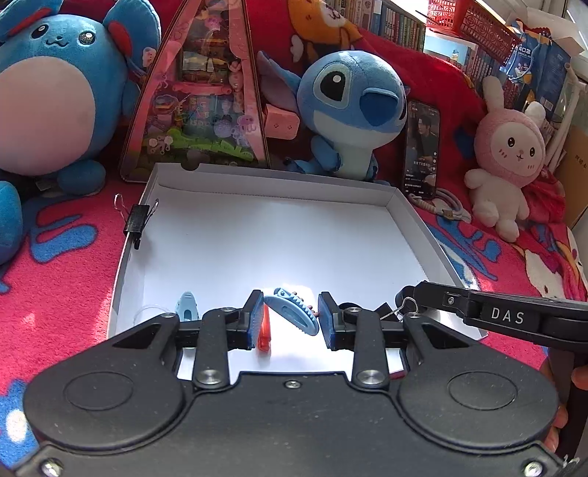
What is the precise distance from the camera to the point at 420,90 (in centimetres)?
37.2

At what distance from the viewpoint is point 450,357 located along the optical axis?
0.061 meters

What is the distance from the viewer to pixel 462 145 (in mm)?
452

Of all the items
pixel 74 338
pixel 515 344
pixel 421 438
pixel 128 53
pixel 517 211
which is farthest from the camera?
pixel 517 211

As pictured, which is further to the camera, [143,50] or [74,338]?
[143,50]

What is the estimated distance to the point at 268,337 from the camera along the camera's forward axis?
176 millimetres

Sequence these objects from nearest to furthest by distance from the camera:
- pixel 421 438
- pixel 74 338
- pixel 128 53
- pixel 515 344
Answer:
pixel 421 438 < pixel 74 338 < pixel 128 53 < pixel 515 344

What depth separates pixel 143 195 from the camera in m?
0.210

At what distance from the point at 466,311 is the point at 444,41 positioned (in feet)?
1.769

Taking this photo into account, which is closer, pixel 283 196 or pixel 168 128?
pixel 168 128

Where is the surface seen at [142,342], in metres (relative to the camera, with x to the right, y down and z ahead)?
(-0.051, 0.038, 0.078)

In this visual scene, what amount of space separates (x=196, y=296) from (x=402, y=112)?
11.67 inches

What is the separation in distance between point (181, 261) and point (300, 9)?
1.113 feet

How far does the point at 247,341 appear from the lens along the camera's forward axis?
100 millimetres

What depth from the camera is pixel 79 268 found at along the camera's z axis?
0.173 m

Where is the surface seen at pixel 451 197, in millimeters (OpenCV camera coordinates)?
(290, -61, 438)

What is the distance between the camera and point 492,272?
324mm

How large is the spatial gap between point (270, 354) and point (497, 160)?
50.4cm

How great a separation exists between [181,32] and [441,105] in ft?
1.374

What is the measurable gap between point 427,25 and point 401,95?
360mm

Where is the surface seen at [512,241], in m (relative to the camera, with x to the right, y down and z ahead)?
(0.424, 0.020, 0.402)

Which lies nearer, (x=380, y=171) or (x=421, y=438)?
(x=421, y=438)

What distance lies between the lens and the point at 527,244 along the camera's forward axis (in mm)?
410
